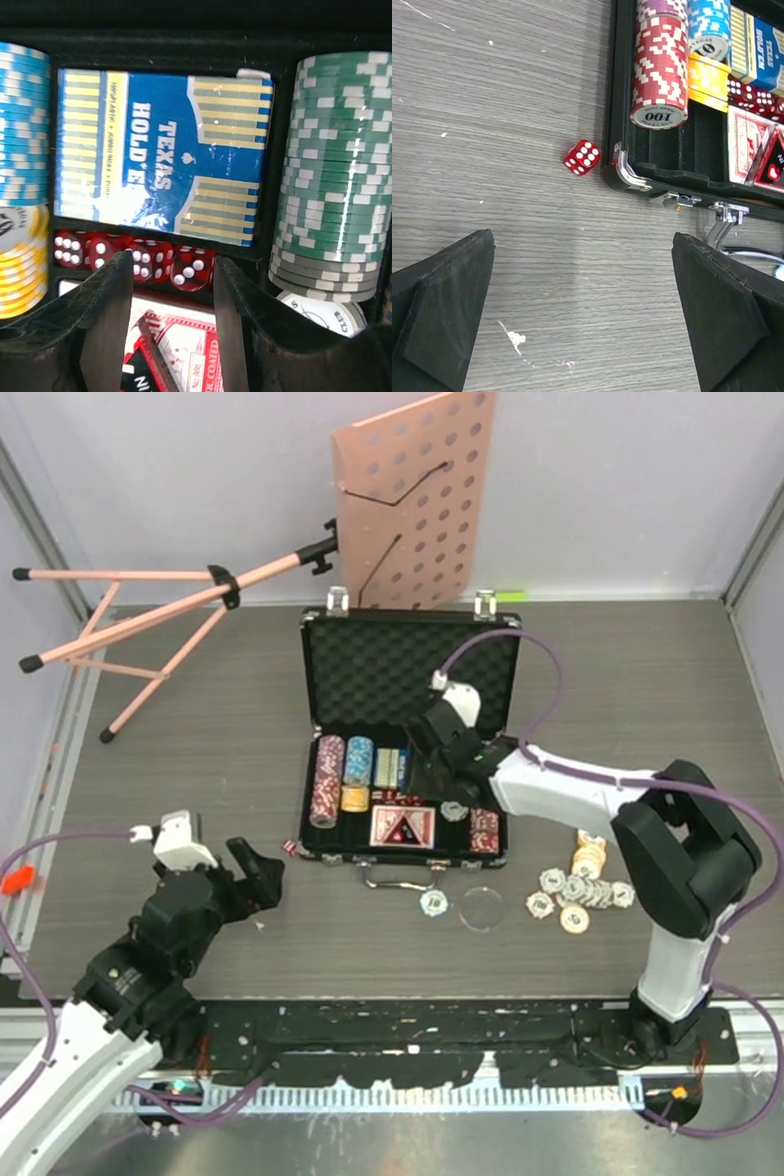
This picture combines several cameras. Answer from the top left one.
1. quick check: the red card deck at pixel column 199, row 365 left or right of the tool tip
right
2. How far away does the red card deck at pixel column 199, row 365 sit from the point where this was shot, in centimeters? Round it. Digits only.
18
